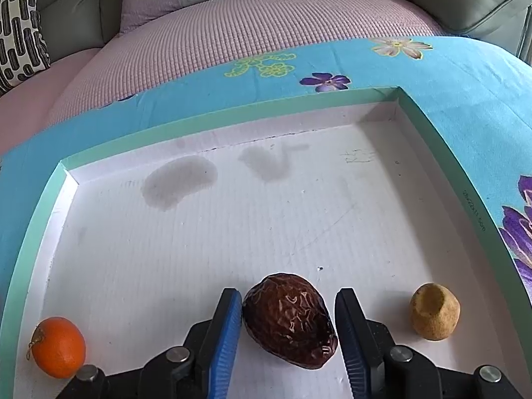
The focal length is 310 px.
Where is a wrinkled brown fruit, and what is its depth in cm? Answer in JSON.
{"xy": [290, 318], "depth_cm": 11.7}
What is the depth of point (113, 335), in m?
0.15
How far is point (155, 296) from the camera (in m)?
0.16
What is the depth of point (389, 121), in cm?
22.4
